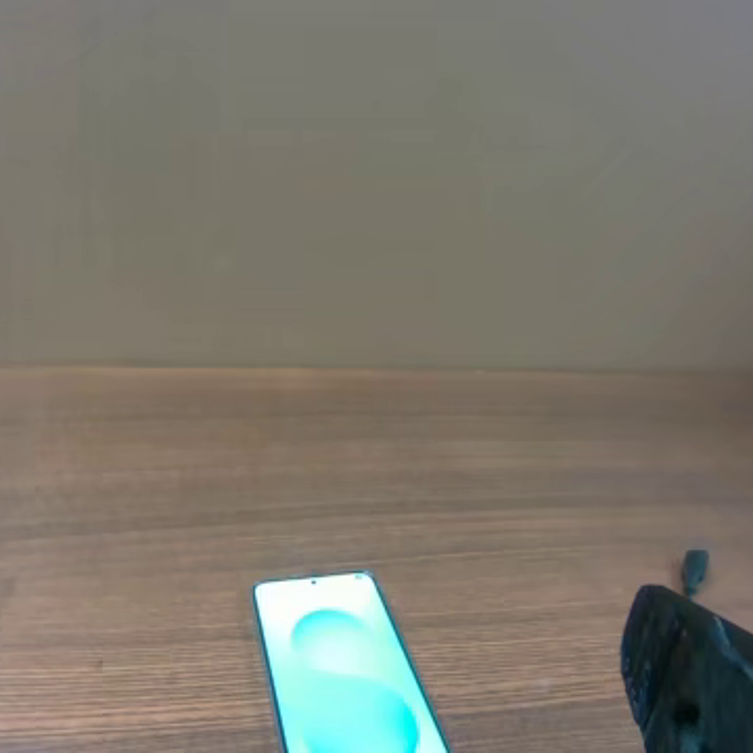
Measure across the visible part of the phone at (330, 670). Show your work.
Real size ≈ 6.8 cm
Opposite edges: (270, 683), (407, 656)
Size in the image = sqrt((407 - 270)^2 + (683 - 656)^2) = 140 px
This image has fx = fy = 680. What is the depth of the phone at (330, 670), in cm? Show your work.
Distance from the camera = focal length * real size / size in the image = 680 * 6.8 / 140 = 33.0 cm
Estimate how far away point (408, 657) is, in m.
0.329
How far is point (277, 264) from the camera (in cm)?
60.1
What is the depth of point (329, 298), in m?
0.623
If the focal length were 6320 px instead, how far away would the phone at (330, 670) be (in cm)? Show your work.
Distance from the camera = focal length * real size / size in the image = 6320 * 6.8 / 140 = 307.0 cm
